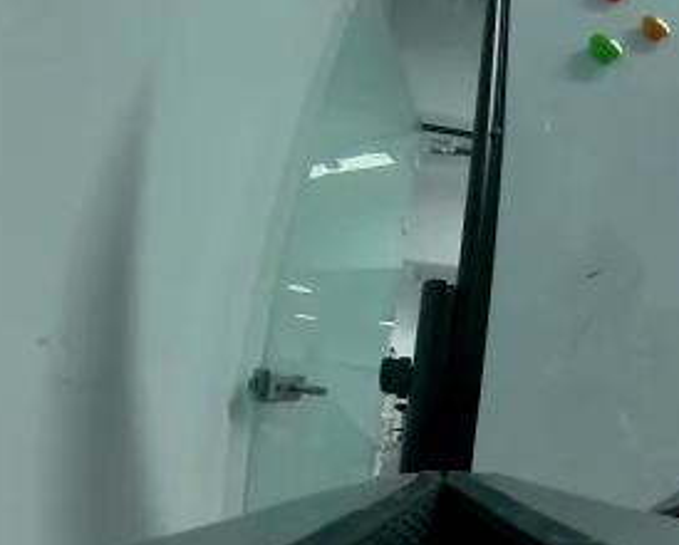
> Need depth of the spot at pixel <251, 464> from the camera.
0.847 meters.
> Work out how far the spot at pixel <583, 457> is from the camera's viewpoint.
0.169 meters.
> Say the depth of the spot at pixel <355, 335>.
1.385 meters.
